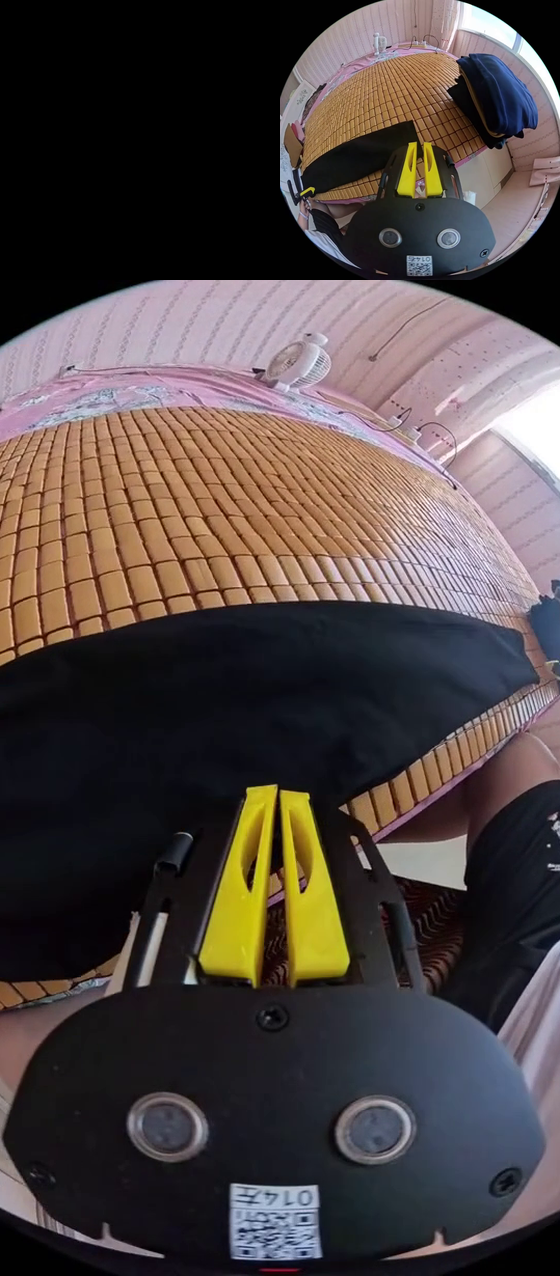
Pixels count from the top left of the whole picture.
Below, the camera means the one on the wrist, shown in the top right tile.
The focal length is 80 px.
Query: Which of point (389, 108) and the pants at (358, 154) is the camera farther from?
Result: point (389, 108)
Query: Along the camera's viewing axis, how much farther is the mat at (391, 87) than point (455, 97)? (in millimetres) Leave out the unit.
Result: 62
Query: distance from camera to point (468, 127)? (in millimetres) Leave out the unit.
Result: 229
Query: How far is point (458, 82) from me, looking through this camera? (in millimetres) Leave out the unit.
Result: 208
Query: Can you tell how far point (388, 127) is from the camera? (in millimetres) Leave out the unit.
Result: 232
